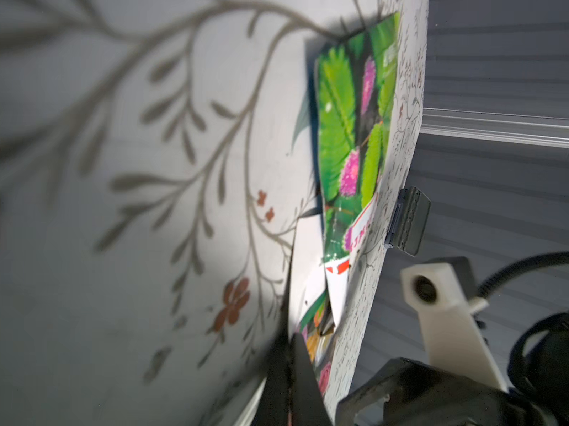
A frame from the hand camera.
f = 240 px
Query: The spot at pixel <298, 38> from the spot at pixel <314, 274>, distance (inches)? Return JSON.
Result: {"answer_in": 3}
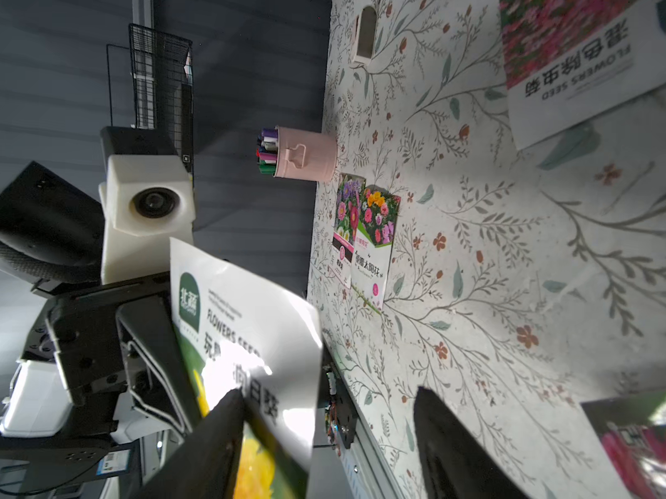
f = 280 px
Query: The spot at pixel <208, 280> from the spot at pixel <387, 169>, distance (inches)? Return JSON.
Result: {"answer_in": 12}
